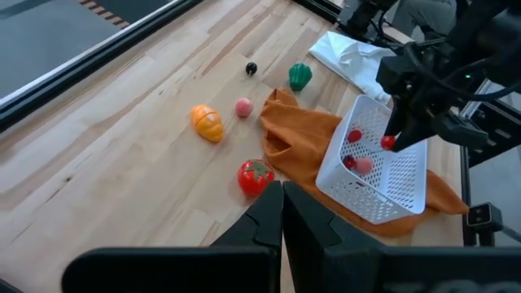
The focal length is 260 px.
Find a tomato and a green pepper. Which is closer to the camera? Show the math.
Tomato: at (255, 176), depth ≈ 37.5 cm
Green pepper: at (300, 76), depth ≈ 54.4 cm
Compare the depths: 37.5 < 54.4
Answer: tomato
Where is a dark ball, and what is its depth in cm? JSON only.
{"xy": [251, 68], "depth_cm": 53.9}
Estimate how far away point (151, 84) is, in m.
0.461
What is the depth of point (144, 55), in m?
0.488
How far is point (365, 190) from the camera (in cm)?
37.1
